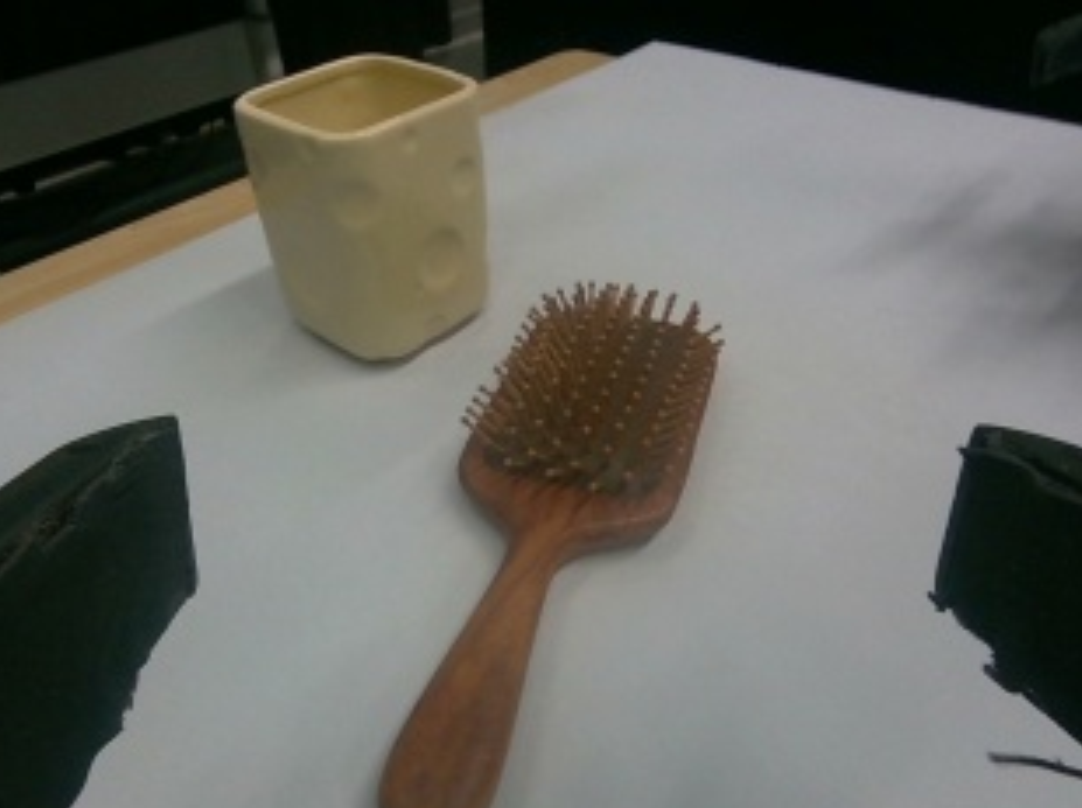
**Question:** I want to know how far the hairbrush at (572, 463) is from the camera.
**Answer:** Approx. 27.3 cm

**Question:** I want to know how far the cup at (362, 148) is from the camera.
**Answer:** Approx. 28.6 cm

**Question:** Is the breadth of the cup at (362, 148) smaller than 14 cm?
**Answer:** Yes

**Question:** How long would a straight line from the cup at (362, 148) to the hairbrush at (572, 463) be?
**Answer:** Approx. 14.2 cm

